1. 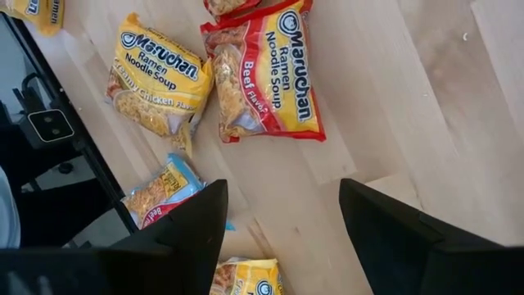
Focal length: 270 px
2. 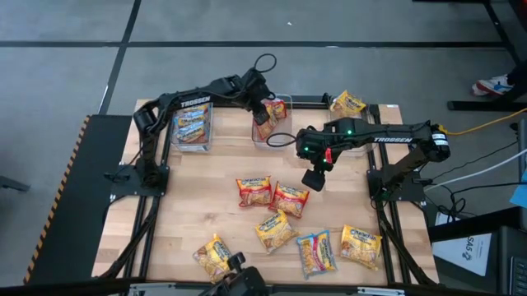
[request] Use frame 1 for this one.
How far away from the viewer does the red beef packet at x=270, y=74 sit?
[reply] 24 cm.
